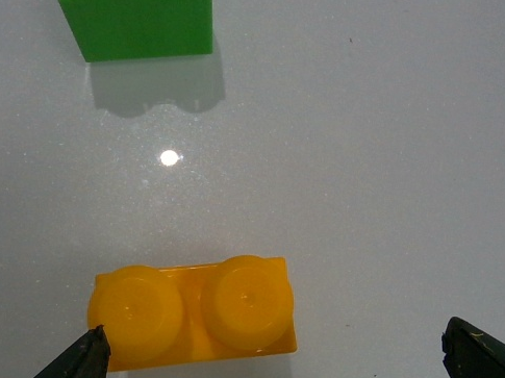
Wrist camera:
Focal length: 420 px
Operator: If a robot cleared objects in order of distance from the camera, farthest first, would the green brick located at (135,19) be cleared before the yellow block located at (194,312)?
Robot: yes
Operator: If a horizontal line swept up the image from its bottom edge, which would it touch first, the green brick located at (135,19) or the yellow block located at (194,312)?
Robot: the yellow block
